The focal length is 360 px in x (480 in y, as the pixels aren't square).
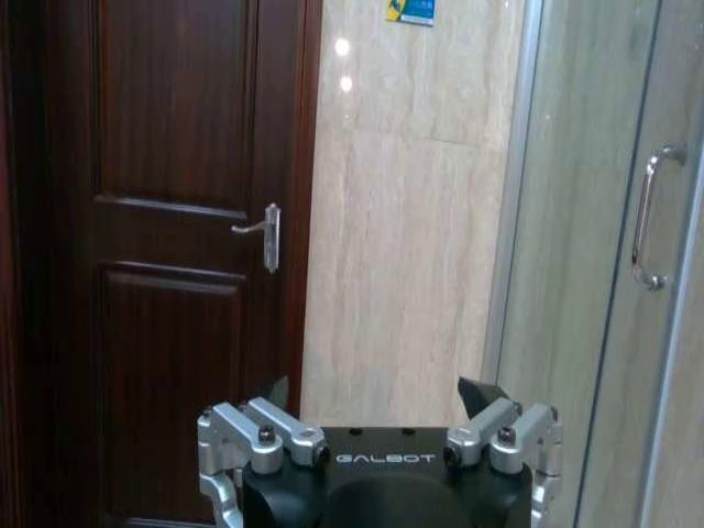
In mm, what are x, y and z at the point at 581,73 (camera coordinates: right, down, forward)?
(474, -305, 737)

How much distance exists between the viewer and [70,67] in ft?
3.27

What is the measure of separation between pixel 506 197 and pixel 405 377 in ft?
1.54

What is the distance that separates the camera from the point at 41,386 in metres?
1.03

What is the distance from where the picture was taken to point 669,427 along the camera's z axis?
0.53 meters

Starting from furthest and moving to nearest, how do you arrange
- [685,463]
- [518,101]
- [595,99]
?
[518,101] → [595,99] → [685,463]

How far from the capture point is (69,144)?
1017mm

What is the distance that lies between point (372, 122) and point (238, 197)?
43.0 centimetres

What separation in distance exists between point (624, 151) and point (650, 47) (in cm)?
12.2

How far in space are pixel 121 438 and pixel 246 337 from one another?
48.7 centimetres

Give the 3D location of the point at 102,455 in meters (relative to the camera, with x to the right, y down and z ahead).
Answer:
(-0.817, 0.458, 1.136)

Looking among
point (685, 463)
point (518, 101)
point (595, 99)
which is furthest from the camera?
point (518, 101)

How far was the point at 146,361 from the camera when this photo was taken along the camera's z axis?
3.615 ft

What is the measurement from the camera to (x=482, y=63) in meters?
0.93

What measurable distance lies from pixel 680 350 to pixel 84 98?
55.80 inches

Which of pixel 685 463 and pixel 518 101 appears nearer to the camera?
pixel 685 463

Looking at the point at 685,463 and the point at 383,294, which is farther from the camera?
the point at 383,294

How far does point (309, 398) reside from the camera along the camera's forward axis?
40.10 inches

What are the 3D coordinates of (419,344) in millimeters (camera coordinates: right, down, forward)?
(184, 165, 1011)

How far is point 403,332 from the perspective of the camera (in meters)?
1.01

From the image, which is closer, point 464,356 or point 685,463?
point 685,463

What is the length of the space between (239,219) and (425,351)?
0.62 metres

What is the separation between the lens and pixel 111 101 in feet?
3.32
